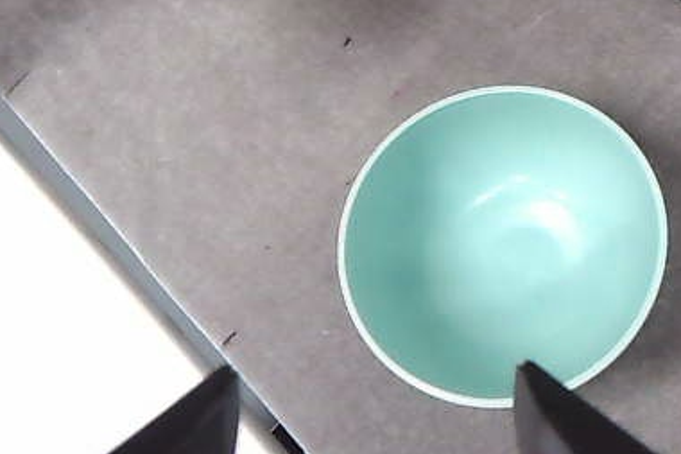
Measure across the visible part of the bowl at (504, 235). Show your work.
Physical size ≈ 12.3 cm
Edges: (343, 290), (662, 198)
Size in pixels = √((662 − 343)² + (290 − 198)²) = 332 px
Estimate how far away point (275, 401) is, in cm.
36.1
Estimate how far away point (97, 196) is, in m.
0.433
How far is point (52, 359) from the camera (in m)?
0.411
